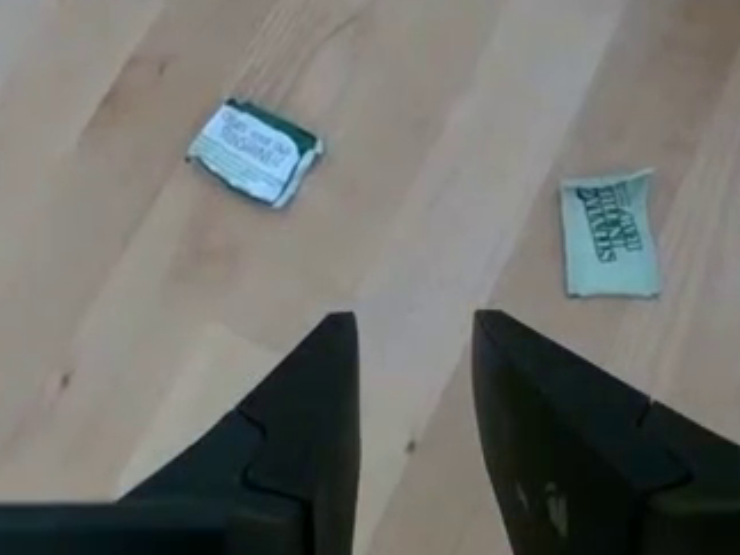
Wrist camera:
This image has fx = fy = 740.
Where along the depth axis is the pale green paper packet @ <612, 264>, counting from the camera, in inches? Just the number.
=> 11.3
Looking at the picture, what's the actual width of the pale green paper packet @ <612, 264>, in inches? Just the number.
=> 1.3
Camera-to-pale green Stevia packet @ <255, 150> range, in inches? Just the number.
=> 12.4
